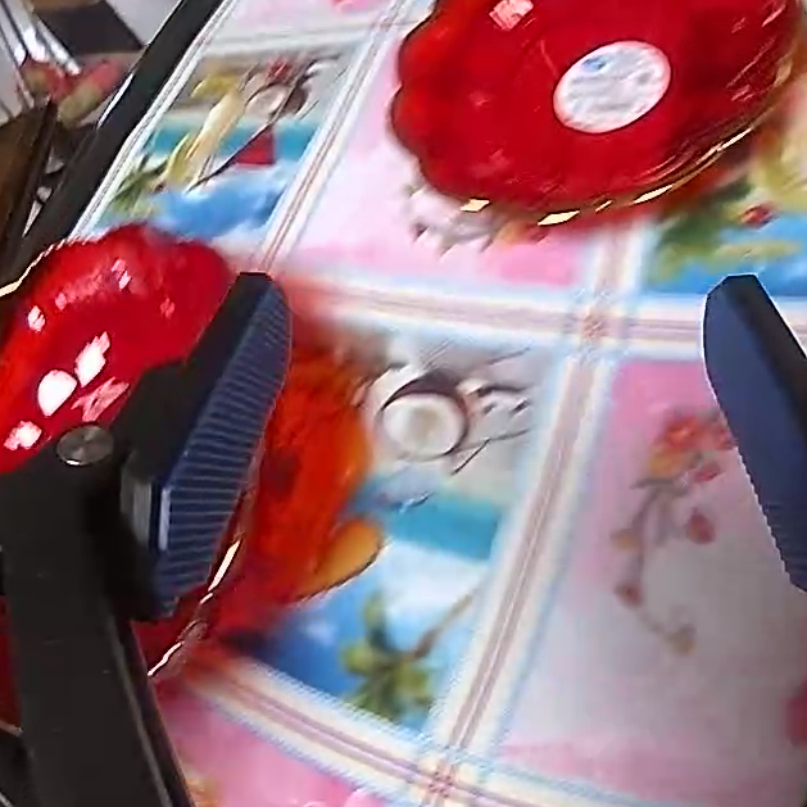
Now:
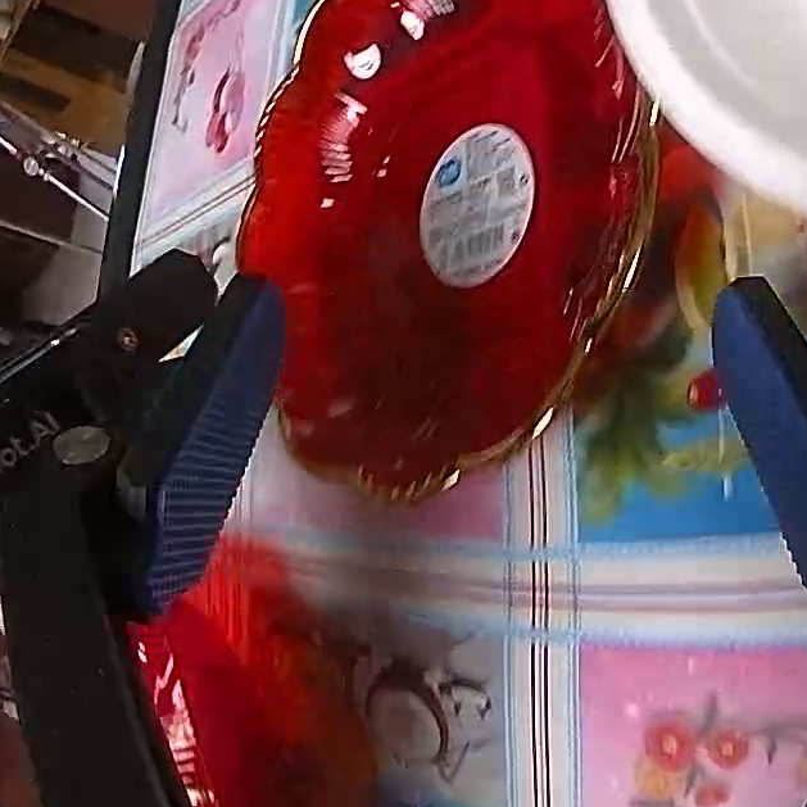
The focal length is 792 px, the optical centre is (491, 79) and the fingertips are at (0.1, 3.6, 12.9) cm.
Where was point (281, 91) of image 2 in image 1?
out of view
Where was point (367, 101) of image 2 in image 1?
out of view
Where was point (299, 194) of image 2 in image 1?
[469, 35]
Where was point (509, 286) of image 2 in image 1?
[625, 137]
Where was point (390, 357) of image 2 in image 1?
[515, 150]
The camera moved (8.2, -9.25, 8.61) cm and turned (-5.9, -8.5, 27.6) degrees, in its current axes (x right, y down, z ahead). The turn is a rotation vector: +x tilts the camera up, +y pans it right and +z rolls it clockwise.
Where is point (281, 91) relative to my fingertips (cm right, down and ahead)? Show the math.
In image 1: out of view, so can't triangulate
Estimated depth: about 25.3 cm
Right of the camera: about -6.9 cm
Down from the camera: about 0.4 cm
From the fingertips = (right, down, depth) - fingertips = (-6.9, 0.4, 25.3) - (0.1, 3.6, 12.9) = (-7.0, -3.2, 12.4) cm
Between the fingers? no
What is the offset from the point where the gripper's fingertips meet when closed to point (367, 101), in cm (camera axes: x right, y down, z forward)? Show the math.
In image 1: out of view, so can't triangulate
Estimated depth: about 24.2 cm
Right of the camera = (x - centre x) * depth / focal length = (367 - 491) * 24.2 / 792 = -3.8 cm
Down from the camera = (y - centre y) * depth / focal length = (101 - 79) * 24.2 / 792 = 0.7 cm
From the fingertips = (right, down, depth) - fingertips = (-3.8, 0.7, 24.2) - (0.1, 3.6, 12.9) = (-3.9, -2.9, 11.3) cm
Between the fingers? no
